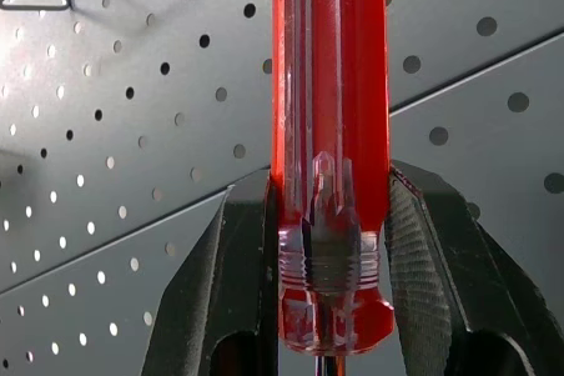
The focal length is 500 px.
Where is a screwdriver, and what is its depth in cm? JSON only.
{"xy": [330, 168], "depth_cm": 9.3}
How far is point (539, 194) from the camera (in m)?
0.129
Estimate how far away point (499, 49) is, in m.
0.135
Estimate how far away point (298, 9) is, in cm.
9.8
